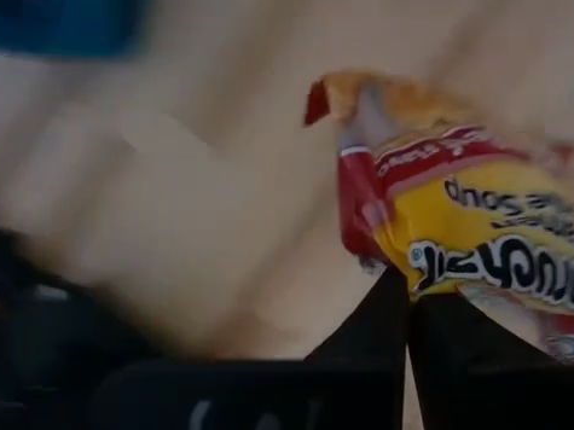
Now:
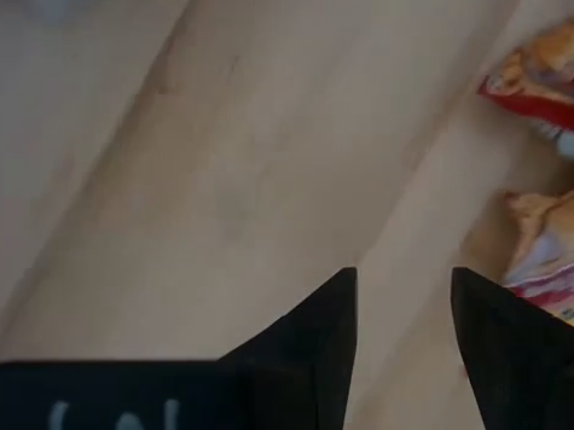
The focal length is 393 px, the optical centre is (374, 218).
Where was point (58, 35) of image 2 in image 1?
out of view
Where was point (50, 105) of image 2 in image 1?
[363, 45]
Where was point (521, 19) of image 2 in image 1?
out of view
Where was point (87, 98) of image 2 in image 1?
[394, 43]
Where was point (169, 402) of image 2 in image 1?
on the gripper
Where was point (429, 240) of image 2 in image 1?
out of view
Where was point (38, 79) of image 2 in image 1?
[360, 21]
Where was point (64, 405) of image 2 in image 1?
on the gripper
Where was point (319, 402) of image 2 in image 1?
on the gripper
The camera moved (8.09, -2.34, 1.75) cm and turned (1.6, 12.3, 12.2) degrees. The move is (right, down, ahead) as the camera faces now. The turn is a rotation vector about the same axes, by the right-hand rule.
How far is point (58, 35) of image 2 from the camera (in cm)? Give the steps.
Match in image 1: out of view, so can't triangulate
Depth ≈ 17.0 cm
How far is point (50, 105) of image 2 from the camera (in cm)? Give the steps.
Match in image 1: (363, 45)
Lens distortion: small
Corrected for the turn = (363, 45) rotated by (-1.6, -12.3, -12.2) degrees = (241, 67)
Parallax in x = 241 - 50 = 191 px
Pixels from centre = 241 - 374 = -133 px
Depth = (focal length · move right - pixels from centre · move ahead) / parallax = (393 · 8.09 - (-133) · 1.75) / 191 = (3179.37 - (-232.75)) / 191 = 3412.12 / 191 = 17.9 cm
